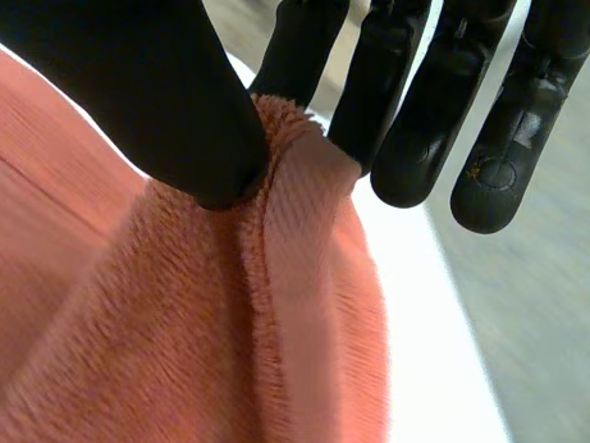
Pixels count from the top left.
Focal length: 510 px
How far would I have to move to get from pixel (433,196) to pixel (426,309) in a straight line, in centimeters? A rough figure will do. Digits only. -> 27
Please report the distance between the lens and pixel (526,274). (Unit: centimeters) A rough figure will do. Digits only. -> 65
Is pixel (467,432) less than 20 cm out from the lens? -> No.
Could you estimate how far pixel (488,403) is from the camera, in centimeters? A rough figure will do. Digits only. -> 59
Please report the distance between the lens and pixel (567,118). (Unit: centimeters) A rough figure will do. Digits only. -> 70
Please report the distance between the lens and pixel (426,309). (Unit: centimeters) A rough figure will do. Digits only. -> 59
